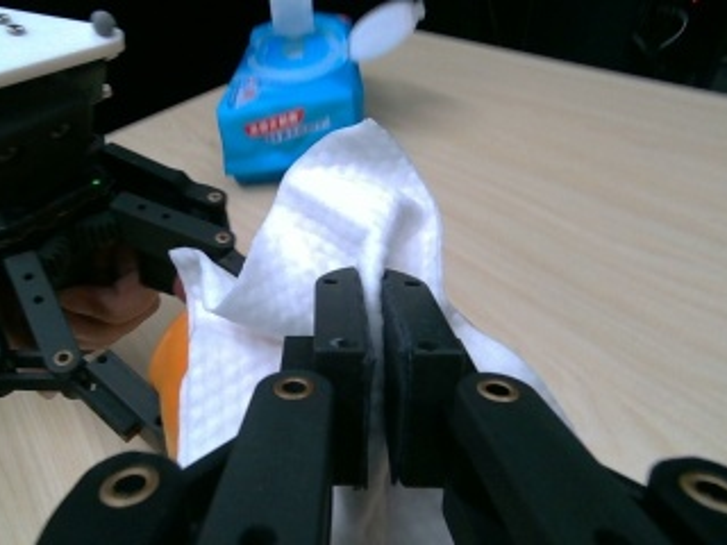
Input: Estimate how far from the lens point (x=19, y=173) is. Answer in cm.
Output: ~16.0 centimeters
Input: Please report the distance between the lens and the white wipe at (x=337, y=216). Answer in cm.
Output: ~13.6 centimeters
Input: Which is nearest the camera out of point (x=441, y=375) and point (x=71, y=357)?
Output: Point (x=441, y=375)
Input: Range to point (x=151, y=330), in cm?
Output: ~29.5 centimeters
